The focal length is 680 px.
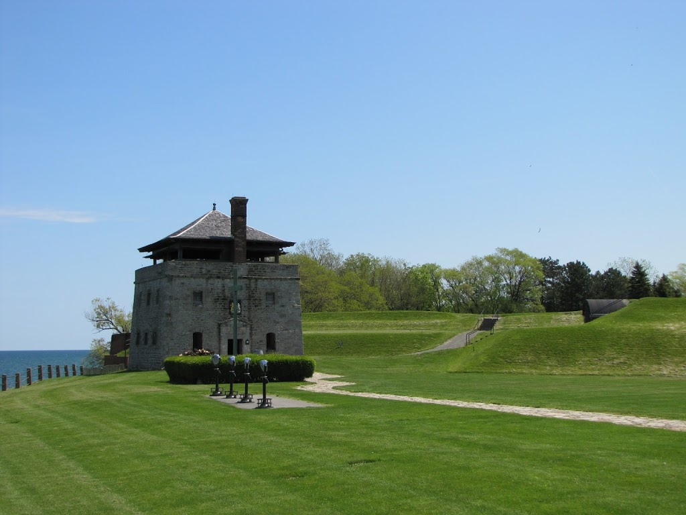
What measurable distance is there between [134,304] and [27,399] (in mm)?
20404

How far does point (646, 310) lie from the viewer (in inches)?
1930

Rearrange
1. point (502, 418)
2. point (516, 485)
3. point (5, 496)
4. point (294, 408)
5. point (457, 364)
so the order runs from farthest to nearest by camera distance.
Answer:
1. point (457, 364)
2. point (294, 408)
3. point (502, 418)
4. point (5, 496)
5. point (516, 485)

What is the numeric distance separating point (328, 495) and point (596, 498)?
11.1ft

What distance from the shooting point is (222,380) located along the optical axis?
2936 centimetres

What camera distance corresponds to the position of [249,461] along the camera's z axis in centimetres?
1134

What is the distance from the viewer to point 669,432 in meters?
12.5

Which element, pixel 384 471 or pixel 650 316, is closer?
pixel 384 471

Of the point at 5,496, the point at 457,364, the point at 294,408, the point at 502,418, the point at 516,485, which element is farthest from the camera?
the point at 457,364

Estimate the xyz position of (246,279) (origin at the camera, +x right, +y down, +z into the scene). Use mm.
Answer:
(-6100, 1424, 43406)

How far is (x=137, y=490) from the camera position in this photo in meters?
10.1

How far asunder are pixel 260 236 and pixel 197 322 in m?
6.98

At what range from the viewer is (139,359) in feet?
146

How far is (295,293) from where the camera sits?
146 feet

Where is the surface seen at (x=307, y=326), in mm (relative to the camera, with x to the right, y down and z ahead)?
(-3252, 6350, 63250)

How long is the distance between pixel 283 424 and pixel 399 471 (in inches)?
219

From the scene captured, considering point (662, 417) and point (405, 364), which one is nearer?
point (662, 417)

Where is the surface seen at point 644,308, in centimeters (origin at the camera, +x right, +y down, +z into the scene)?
(2190, 367, 4962)

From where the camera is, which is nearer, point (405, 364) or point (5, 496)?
point (5, 496)

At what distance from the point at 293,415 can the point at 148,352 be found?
28.8 m

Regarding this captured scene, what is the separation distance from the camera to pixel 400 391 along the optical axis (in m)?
22.8

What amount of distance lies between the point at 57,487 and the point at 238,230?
32.8 meters

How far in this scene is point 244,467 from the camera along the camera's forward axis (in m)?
11.0
